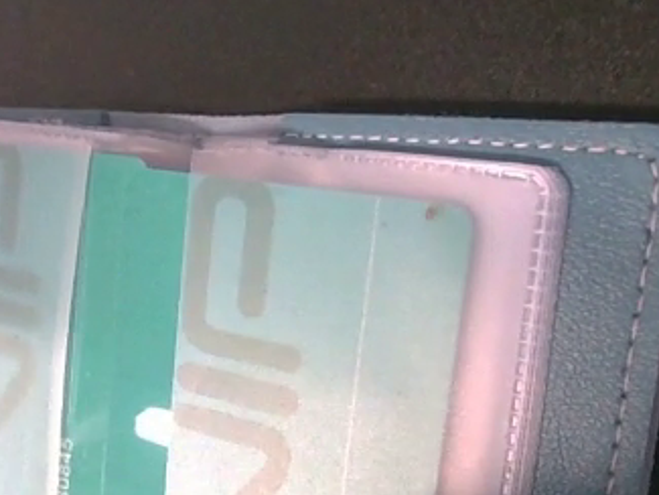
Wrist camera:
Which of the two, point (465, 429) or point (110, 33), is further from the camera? Point (110, 33).
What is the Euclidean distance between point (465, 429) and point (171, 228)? 2 in.
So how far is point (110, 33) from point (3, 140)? 1 in.
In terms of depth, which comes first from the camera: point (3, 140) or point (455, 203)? Point (455, 203).
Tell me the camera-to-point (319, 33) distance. 5 in.
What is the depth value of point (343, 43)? 5 in.
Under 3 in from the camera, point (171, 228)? No.
